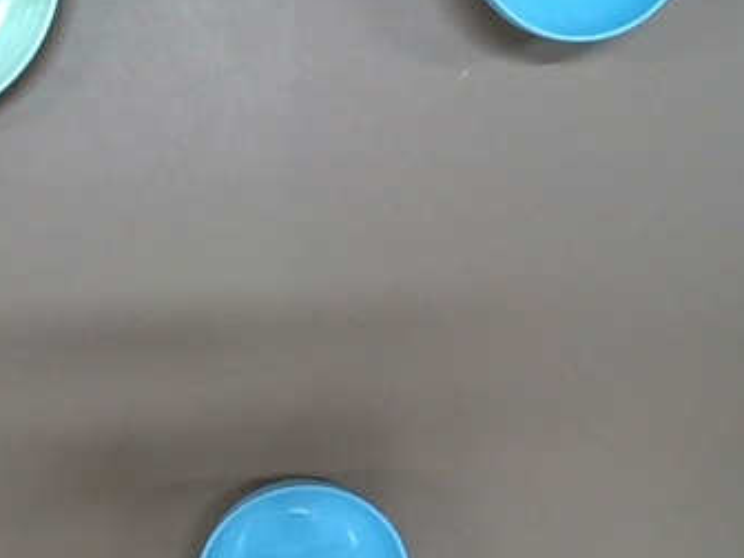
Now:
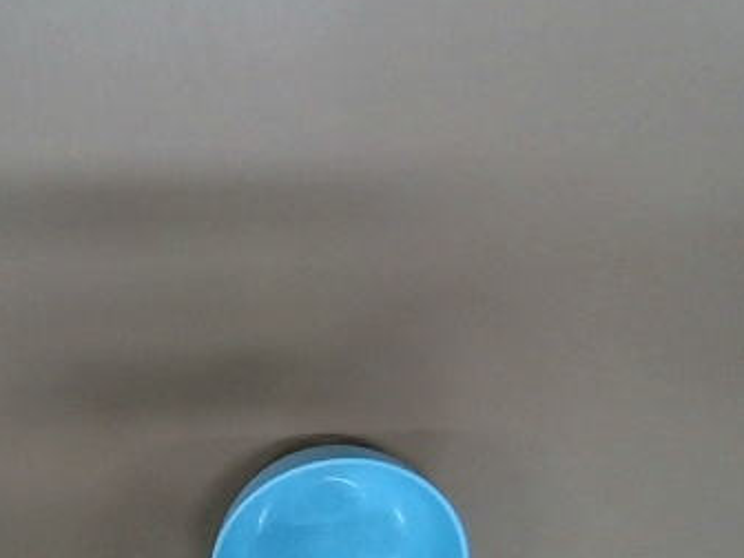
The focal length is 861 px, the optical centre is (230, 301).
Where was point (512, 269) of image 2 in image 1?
[434, 332]
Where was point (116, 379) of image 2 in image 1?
[117, 430]
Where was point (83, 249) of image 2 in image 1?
[89, 323]
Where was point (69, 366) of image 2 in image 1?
[79, 419]
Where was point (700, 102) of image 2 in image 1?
[572, 197]
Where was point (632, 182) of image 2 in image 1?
[524, 260]
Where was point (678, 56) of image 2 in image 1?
[550, 162]
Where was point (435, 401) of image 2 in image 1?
[379, 444]
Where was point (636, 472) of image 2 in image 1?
[553, 502]
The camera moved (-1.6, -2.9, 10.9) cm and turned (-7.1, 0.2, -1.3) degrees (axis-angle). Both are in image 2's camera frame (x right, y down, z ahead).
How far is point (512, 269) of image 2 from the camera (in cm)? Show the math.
Match in image 1: (434, 332)
Lens distortion: small
Without the rotation = (434, 332) rotated by (7.1, -0.2, 1.3) degrees = (432, 230)
Shift in x = 432 - 512 = -80 px
Pixels from centre = 432 - 230 = 202 px
Depth = (focal length × move right - pixels from centre × move ahead) / shift = (861 × (-1.6) - 202 × 10.9) / (-80) = (-1377.6 - 2201.8) / (-80) = -3579.4 / (-80) = 44.7 cm
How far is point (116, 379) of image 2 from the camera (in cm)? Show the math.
Match in image 1: (117, 430)
Lens distortion: small
Without the rotation = (117, 430) rotated by (7.1, -0.2, 1.3) degrees = (113, 320)
Shift in y = 320 - 379 = -59 px
Pixels from centre = 320 - 301 = 19 px
Depth = (focal length × move down - pixels from centre × move ahead) / shift = (861 × (-2.9) - 19 × 10.9) / (-59) = (-2496.9 - 207.1) / (-59) = -2704 / (-59) = 45.8 cm
